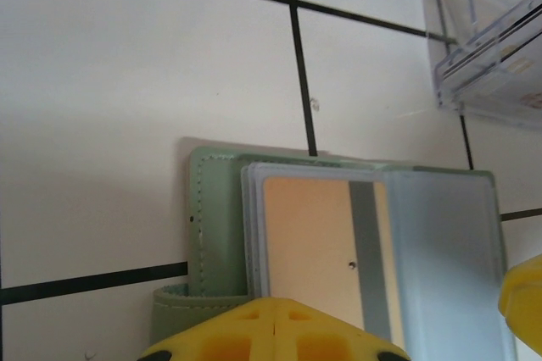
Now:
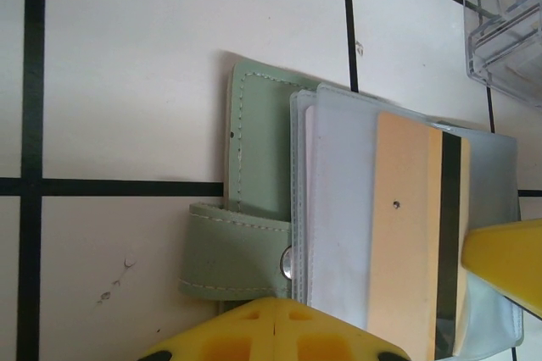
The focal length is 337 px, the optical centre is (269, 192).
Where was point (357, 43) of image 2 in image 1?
[312, 100]
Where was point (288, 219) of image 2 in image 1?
[245, 293]
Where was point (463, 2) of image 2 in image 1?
[426, 35]
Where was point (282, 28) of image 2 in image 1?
[231, 101]
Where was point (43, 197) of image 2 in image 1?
[4, 306]
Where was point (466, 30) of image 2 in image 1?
[431, 63]
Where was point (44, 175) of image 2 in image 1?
[4, 285]
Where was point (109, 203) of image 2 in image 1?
[68, 301]
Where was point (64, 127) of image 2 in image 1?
[19, 238]
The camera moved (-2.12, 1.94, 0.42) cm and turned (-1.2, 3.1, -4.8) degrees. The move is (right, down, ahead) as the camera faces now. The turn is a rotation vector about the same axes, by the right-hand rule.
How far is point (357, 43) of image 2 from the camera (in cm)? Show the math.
In image 1: (312, 100)
Lens distortion: small
Corrected for the turn = (312, 100) rotated by (1.2, -3.1, 4.8) degrees = (302, 96)
Parallax in x = 302 − 357 = -55 px
Pixels from centre = 302 − 269 = 33 px
Depth = (focal length × move right − pixels from centre × move ahead) ÷ parallax = (337 × (-2.12) − 33 × 0.42) ÷ (-55) = (-714.44 − 13.86) ÷ (-55) = -728.3 ÷ (-55) = 13.2 cm
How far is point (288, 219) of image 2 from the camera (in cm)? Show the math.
In image 1: (245, 293)
Lens distortion: small
Corrected for the turn = (245, 293) rotated by (1.2, -3.1, 4.8) degrees = (219, 283)
Parallax in x = 219 − 288 = -69 px
Pixels from centre = 219 − 269 = -50 px
Depth = (focal length × move right − pixels from centre × move ahead) ÷ parallax = (337 × (-2.12) − (-50) × 0.42) ÷ (-69) = (-714.44 − (-21)) ÷ (-69) = -693.44 ÷ (-69) = 10.0 cm
